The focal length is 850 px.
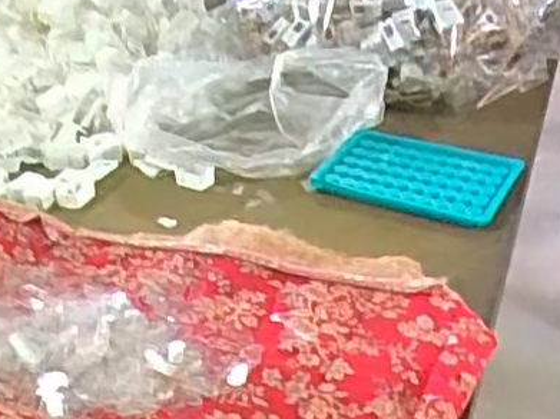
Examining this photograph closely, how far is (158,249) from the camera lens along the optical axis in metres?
0.51

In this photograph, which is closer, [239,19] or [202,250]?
[202,250]

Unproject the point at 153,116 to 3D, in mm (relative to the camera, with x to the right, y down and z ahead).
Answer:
(-100, -74, 675)

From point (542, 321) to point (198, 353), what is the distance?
1182 mm

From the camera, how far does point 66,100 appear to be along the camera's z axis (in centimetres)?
67.8

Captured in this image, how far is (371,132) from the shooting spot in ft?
2.09

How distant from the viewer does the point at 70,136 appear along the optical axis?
0.66 meters

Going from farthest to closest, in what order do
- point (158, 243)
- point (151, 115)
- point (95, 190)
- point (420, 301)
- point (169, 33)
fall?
point (169, 33), point (151, 115), point (95, 190), point (158, 243), point (420, 301)

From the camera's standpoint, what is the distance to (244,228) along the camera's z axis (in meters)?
0.51

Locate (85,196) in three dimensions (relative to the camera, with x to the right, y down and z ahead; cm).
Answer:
(-13.6, -0.9, 59.7)

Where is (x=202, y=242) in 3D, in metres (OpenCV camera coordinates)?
(-0.046, 0.019, 0.504)

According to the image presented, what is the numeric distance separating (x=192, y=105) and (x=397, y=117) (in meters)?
0.17

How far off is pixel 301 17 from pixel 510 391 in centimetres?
83.7

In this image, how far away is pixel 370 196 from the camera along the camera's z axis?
576 mm

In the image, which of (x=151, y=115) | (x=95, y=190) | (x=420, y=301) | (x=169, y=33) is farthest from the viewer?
(x=169, y=33)

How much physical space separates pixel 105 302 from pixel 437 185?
0.24 metres

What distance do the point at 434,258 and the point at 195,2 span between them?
44.8 centimetres

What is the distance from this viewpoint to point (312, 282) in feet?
1.59

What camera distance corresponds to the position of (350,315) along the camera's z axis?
0.47m

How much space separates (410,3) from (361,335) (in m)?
0.33

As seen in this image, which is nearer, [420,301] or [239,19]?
[420,301]

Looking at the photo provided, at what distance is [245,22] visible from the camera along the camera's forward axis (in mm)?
779

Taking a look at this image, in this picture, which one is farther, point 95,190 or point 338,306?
point 95,190
